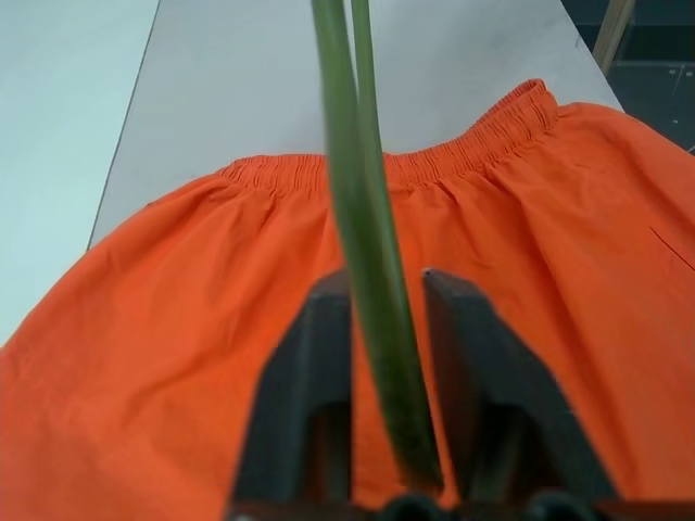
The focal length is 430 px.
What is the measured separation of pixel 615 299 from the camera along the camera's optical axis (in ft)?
0.628

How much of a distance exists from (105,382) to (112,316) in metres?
0.038

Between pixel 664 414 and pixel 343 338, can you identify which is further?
pixel 664 414

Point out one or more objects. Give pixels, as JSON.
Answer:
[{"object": "wire", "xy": [374, 327]}]

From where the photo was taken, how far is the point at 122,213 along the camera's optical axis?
31.6 cm

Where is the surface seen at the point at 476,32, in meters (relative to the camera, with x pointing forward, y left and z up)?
(0.329, -0.102, 0.177)

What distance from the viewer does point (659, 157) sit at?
0.715ft

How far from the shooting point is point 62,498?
20.4cm

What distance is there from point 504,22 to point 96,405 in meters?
0.379

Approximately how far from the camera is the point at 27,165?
1.206 ft

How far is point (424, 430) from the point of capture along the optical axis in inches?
3.34

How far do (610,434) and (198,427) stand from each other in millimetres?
188

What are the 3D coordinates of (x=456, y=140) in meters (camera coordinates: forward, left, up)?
(0.264, -0.070, 0.074)

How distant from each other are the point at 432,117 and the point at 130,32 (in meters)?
0.355

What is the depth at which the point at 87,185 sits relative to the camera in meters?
0.340

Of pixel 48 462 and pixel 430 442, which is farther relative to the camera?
pixel 48 462

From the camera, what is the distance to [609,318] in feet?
0.618

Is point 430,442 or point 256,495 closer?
point 256,495
